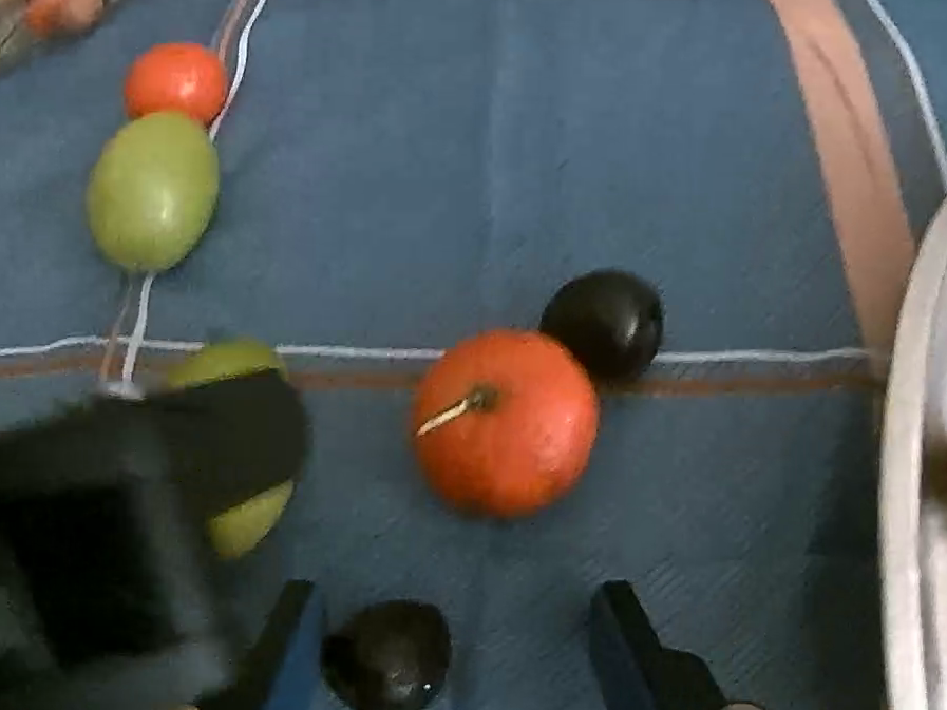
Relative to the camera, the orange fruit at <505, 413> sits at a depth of 11.8 cm.
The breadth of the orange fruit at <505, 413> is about 3.6 cm.
